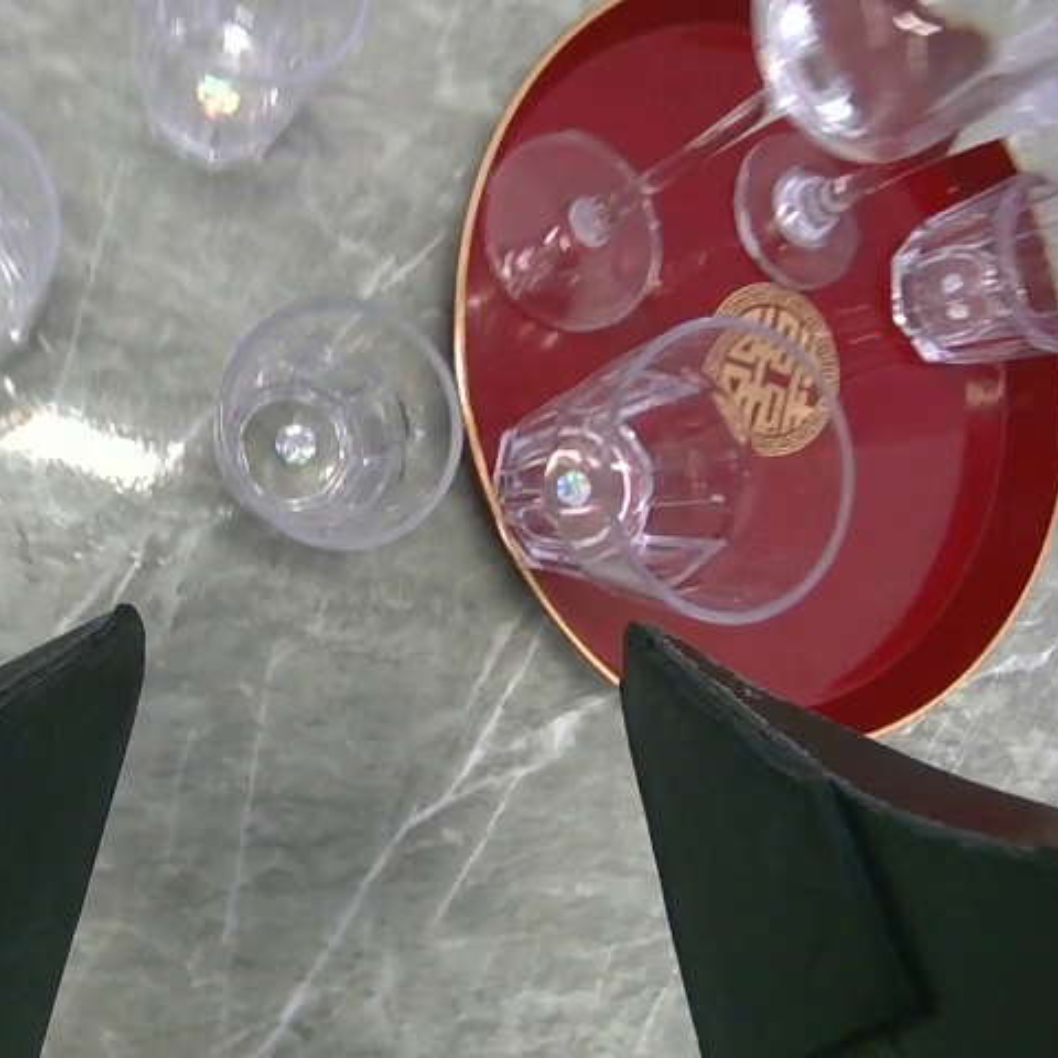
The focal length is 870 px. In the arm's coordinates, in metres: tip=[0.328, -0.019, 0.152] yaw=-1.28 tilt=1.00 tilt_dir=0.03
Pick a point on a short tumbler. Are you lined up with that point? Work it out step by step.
Short tumbler: at (336, 408)
Where the gripper would land if lowered straight down: (236, 614)
Offset right in the image ≈ 0.030 m
Offset up in the image ≈ 0.068 m
Image right, in the arm's axes = (cos(yaw), sin(yaw)) = (cos(-1.28), sin(-1.28)) = (0.287, -0.958)
Image up, in the arm's axes = (-sin(yaw), cos(yaw)) = (0.958, 0.287)
Move = offset right × image right + offset up × image up = 0.030 × (0.287, -0.958) + 0.068 × (0.958, 0.287) = (0.074, -0.009) m
New position = tip + move = (0.328, -0.019) + (0.074, -0.009) = (0.402, -0.028) m
Distance to move = √(0.074² + (-0.009)²) = 0.075 m
Lined up (within 0.02 m)? 0.075 ≥ 0.02, so no
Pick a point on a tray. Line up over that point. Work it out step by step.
Tray: at (962, 446)
Where the gripper would land if lowered straight down: (236, 614)
Offset right in the image ≈ 0.325 m
Offset up in the image ≈ 0.077 m
Image right, in the arm's axes = (cos(yaw), sin(yaw)) = (cos(-1.28), sin(-1.28)) = (0.287, -0.958)
Image up, in the arm's axes = (-sin(yaw), cos(yaw)) = (0.958, 0.287)
Move = offset right × image right + offset up × image up = 0.325 × (0.287, -0.958) + 0.077 × (0.958, 0.287) = (0.167, -0.289) m
New position = tip + move = (0.328, -0.019) + (0.167, -0.289) = (0.495, -0.308) m
Distance to move = √(0.167² + (-0.289)²) = 0.334 m
Lined up already (within 0.02 m)? 0.334 ≥ 0.02, so no
